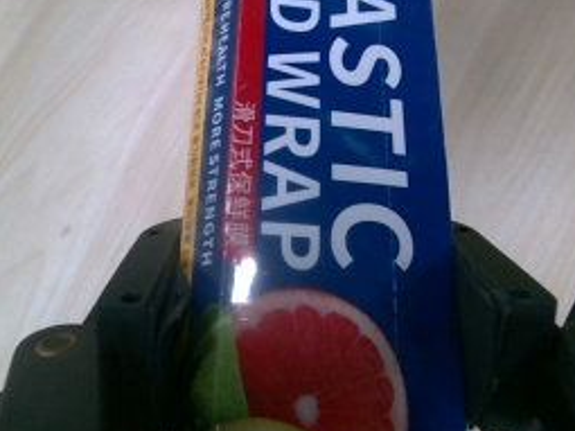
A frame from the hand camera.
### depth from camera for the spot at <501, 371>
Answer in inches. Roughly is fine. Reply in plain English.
The camera's distance to the spot at <501, 371> comes out to 3 in.

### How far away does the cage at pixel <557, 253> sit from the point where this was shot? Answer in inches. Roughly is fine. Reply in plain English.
I can't see the cage here.

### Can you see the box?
Yes

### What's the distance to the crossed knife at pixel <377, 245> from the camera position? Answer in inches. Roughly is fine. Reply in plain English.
This photo doesn't show any crossed knife.

